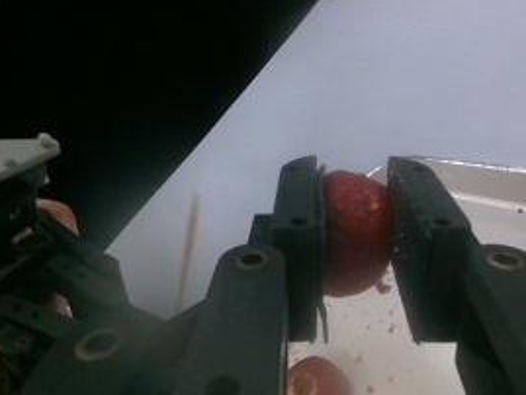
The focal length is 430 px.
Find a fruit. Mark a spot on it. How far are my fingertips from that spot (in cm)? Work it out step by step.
Where the fingertips would meet: at (348, 190), depth ~ 11.2 cm
Fruit: at (356, 196), depth ~ 9.7 cm
Forward = object depth - fingertip depth = 9.7 - 11.2 = -1.5 cm
Right of the fingertips ~ 0.1 cm
Down from the fingertips ~ 0.0 cm
Total distance = sqrt(forward**2 + right**2 + down**2) = sqrt((-1.5)**2 + 0.1**2 + 0.0**2) = 1.5 cm
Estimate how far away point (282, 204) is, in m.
0.084
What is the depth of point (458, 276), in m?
0.074
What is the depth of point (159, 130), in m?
1.042
